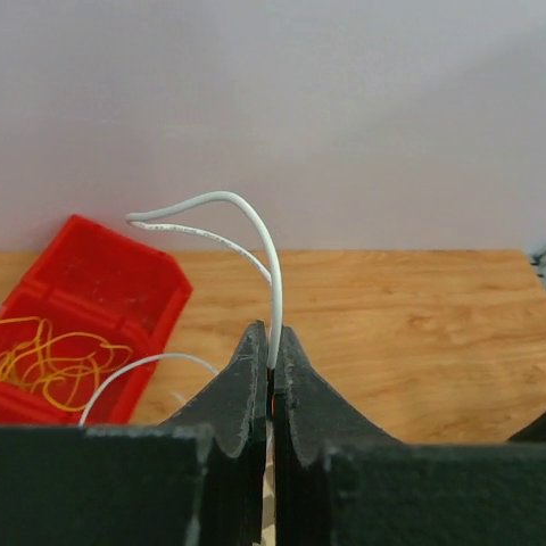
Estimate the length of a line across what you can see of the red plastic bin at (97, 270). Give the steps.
True span ≈ 18.2 cm
Opposite edges: (48, 246), (181, 310)
Span in pixels = √((181 - 48)² + (310 - 246)²) = 148 px
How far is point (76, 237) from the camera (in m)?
0.638
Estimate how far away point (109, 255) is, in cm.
66.1
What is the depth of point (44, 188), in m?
0.584
